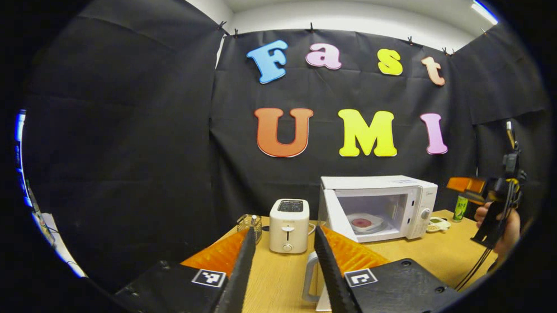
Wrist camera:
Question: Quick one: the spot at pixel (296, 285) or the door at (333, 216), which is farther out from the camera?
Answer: spot at pixel (296, 285)

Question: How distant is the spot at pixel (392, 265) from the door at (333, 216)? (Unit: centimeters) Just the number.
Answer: 22.6

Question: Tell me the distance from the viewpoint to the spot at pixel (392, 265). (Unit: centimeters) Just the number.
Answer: 6.0

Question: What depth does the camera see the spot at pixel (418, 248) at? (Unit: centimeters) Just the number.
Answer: 38.0

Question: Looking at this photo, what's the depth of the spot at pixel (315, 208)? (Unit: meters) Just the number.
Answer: 0.882

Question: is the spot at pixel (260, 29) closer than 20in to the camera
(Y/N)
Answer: N

